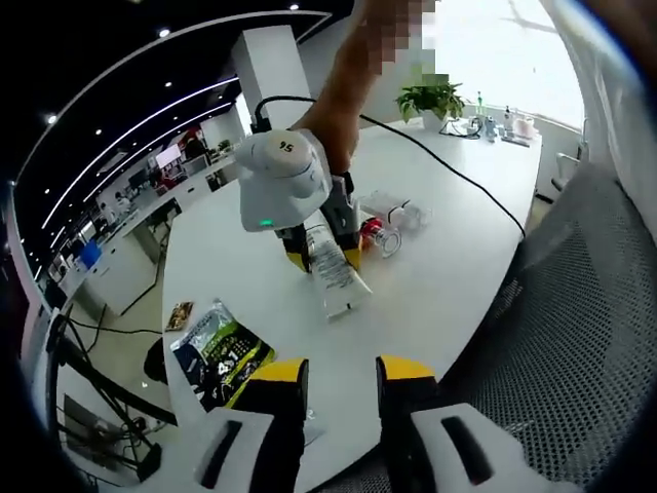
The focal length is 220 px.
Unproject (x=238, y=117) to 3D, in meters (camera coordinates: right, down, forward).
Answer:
(-2.616, -3.694, 4.328)

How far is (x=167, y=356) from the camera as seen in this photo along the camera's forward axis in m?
0.228

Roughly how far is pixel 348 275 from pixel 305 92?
302.2 cm

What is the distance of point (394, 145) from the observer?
76.7 cm

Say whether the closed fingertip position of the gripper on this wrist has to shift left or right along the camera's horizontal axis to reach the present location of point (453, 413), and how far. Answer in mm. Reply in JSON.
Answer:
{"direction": "right", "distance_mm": 41}

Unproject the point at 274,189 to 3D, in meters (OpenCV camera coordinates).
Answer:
(-0.042, -0.045, 0.131)

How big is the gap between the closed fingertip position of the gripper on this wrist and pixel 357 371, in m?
0.081

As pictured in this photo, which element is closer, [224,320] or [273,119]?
[224,320]

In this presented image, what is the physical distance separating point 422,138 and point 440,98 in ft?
0.991

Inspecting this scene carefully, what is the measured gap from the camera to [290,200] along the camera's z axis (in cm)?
13.9

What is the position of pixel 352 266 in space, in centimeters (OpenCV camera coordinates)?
(1.7, 0.9, 26.9)

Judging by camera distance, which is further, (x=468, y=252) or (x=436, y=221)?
(x=436, y=221)

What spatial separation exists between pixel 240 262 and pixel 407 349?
12.32 inches

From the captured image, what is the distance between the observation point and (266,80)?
72.74 inches

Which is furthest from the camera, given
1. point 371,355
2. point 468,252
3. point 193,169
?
point 193,169

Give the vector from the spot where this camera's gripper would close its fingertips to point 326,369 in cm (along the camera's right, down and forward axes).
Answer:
(-0.9, 5.5, 6.6)

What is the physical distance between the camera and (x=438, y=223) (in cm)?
32.0

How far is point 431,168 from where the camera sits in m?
0.501

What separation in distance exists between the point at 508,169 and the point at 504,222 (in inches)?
12.52

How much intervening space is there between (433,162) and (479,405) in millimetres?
597

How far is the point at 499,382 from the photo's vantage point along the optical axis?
131 millimetres

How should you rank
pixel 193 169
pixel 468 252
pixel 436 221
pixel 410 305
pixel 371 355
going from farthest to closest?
1. pixel 193 169
2. pixel 436 221
3. pixel 468 252
4. pixel 410 305
5. pixel 371 355

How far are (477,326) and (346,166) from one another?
0.205 metres

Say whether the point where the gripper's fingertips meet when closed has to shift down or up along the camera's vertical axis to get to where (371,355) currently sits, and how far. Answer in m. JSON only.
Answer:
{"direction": "down", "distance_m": 0.041}

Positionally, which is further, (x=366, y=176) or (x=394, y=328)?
(x=366, y=176)

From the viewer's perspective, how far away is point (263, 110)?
208.7 centimetres

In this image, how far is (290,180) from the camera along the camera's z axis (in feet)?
0.406
